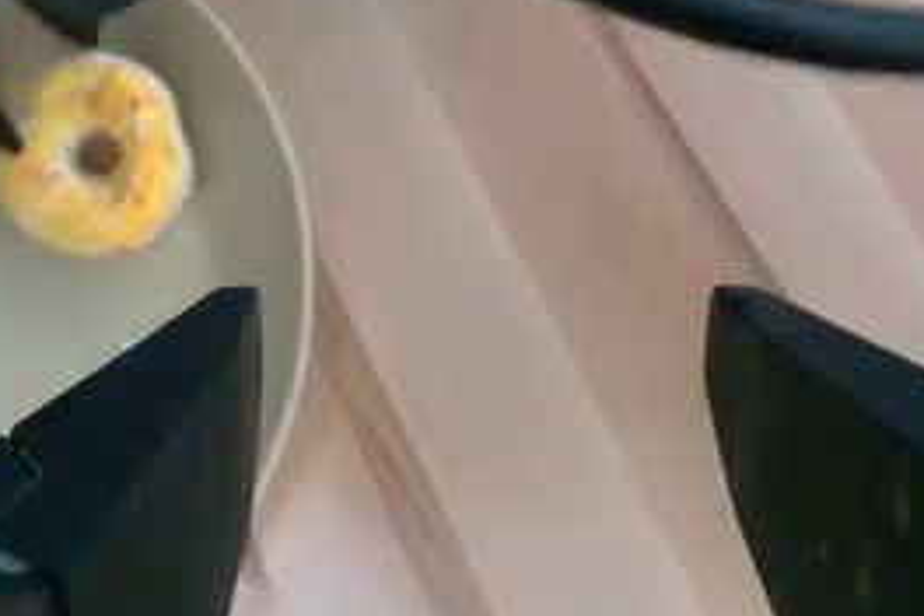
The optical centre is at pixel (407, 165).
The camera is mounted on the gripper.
Where in 3D space is the yellow mini donut, relative to the camera? Use the camera axes x right, y down, z forward and give the answer in cm.
=> (-7.4, 0.4, 28.0)
